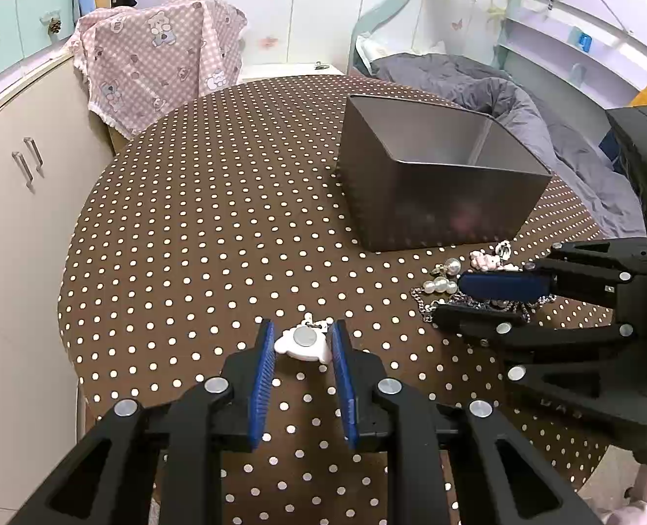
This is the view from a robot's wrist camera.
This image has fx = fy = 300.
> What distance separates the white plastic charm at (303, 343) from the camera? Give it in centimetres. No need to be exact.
I'd say 12 centimetres.
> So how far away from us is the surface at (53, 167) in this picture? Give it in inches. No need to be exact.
The depth is 21 inches.
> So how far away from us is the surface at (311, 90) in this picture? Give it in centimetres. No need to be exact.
Close to 36 centimetres.
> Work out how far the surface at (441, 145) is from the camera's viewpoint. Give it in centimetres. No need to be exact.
Approximately 24 centimetres.
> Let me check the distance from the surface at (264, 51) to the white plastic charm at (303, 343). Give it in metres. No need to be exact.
Roughly 1.76 metres in a straight line.
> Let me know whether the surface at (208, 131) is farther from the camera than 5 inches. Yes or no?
Yes
